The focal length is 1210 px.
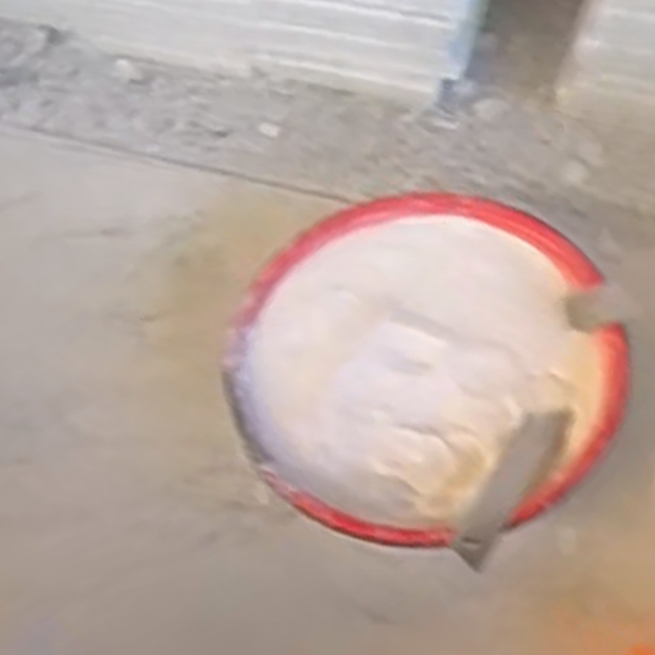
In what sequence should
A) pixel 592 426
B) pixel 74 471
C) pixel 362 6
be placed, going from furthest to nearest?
pixel 362 6, pixel 74 471, pixel 592 426

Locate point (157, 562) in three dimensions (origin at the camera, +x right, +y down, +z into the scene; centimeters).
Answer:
(-7.3, 10.2, 53.1)

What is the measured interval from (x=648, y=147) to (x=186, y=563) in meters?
0.32

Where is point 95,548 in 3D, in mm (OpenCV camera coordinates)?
(-101, 97, 542)

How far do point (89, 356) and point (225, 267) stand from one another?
0.08 m

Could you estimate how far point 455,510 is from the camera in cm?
49.6

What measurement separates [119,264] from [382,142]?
0.15 meters

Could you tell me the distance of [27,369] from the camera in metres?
0.59

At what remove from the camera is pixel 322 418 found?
1.681 feet

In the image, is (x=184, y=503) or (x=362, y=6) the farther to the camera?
(x=362, y=6)

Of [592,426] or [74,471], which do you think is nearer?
[592,426]

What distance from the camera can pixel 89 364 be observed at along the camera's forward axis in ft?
1.93

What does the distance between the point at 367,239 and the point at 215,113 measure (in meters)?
0.16

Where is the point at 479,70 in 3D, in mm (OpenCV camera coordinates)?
(83, -140, 661)

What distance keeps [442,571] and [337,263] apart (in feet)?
0.48

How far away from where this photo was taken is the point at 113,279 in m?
0.61

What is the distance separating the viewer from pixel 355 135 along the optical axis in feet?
2.16

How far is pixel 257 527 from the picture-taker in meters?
0.53

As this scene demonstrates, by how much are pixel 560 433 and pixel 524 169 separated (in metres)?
0.19

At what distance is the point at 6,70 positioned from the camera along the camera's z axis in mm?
701

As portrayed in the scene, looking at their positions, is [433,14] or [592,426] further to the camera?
[433,14]

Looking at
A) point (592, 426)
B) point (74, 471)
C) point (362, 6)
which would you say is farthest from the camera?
point (362, 6)

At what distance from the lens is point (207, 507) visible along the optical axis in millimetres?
549
